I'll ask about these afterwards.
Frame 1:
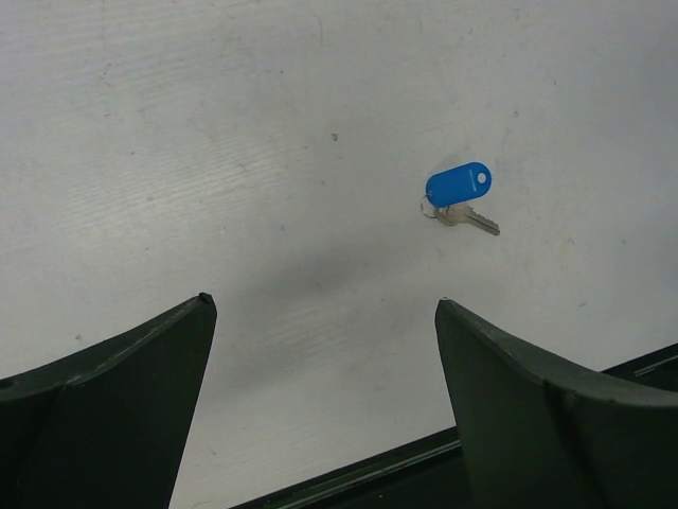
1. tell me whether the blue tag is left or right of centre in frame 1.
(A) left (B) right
(B)
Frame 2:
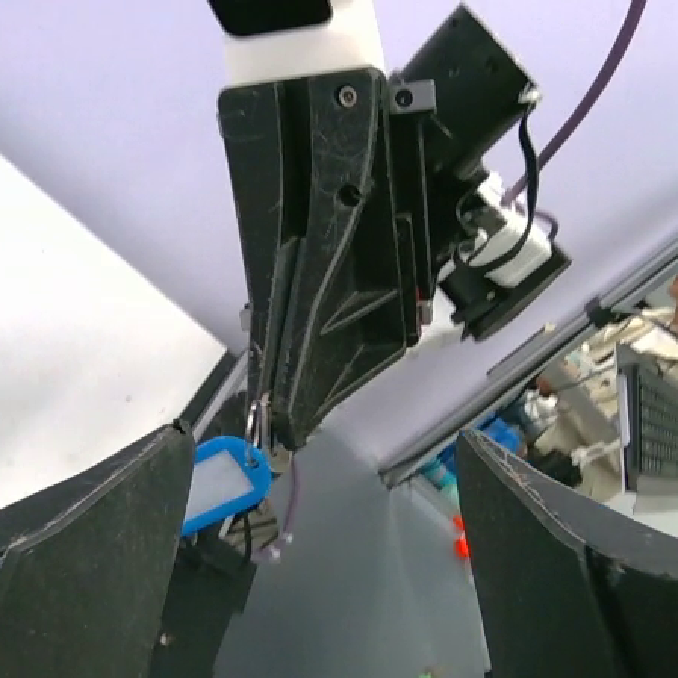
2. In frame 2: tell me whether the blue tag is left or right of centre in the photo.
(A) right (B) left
(B)
